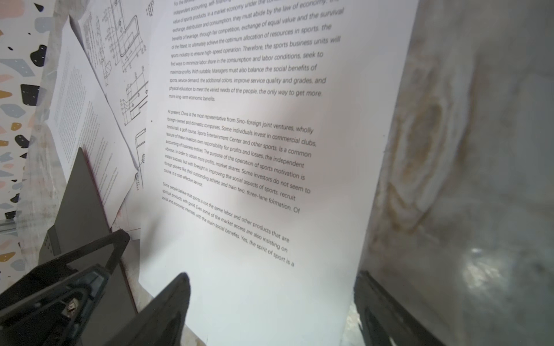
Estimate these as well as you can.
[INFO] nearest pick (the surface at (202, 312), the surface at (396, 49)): the surface at (396, 49)
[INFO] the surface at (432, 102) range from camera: 8.2 cm
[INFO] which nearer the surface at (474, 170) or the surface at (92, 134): the surface at (474, 170)
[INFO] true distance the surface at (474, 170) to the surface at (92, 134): 38.9 cm
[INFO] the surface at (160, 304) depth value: 7.2 cm
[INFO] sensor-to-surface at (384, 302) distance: 7.2 cm
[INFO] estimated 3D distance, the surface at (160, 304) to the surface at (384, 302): 8.3 cm
